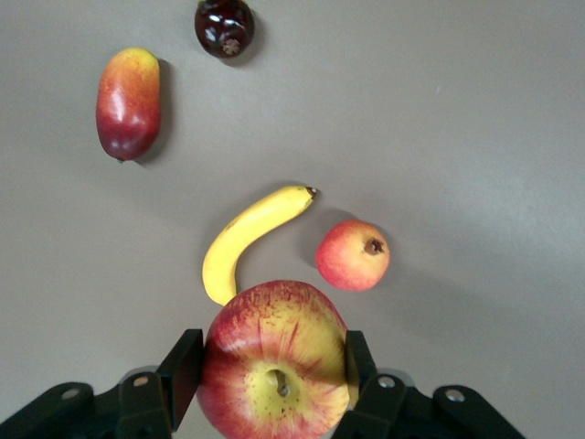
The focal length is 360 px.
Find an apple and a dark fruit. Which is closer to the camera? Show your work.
Apple: at (272, 374), depth ≈ 14.4 cm
Dark fruit: at (224, 22), depth ≈ 34.3 cm
Comparison: 14.4 < 34.3
Answer: apple
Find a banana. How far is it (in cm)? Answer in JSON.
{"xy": [289, 201], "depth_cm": 39.3}
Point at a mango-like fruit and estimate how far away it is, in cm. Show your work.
Location: (129, 91)
Edge pixels: (128, 48), (128, 159)
Apparent size = 159 - 48 = 111 px
Actual size ≈ 11.6 cm
Distance = focal length × actual size / apparent size = 360 × 11.6 / 111 = 37.6 cm
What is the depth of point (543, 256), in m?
0.411
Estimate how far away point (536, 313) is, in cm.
42.7
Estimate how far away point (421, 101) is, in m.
0.387
